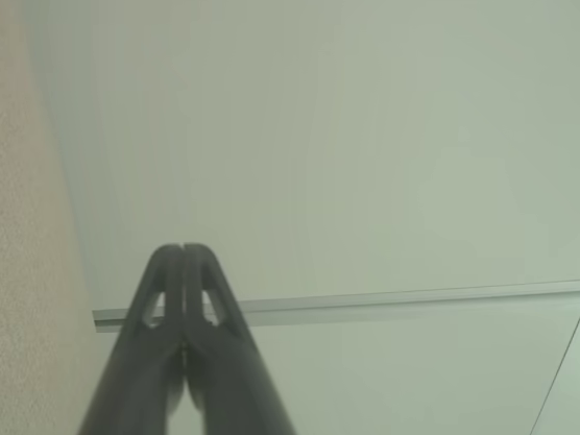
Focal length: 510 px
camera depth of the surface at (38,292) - 14.3 in
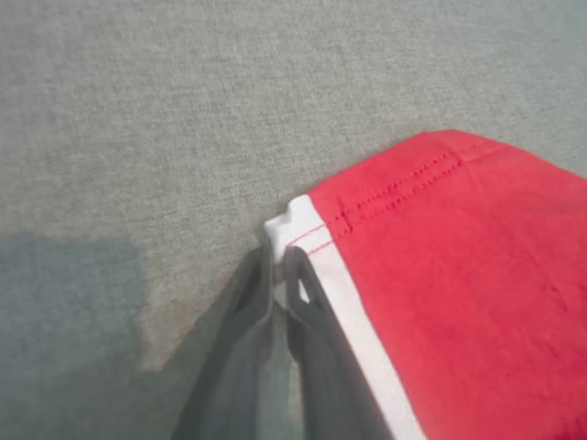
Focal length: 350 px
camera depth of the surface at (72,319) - 3.0 in
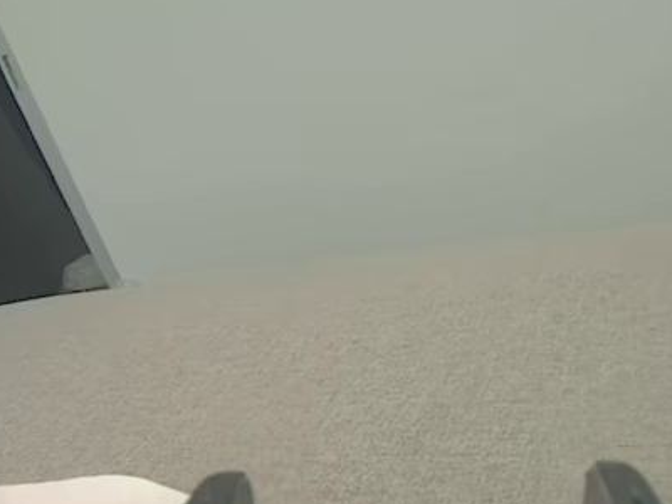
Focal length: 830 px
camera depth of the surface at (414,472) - 10.6 in
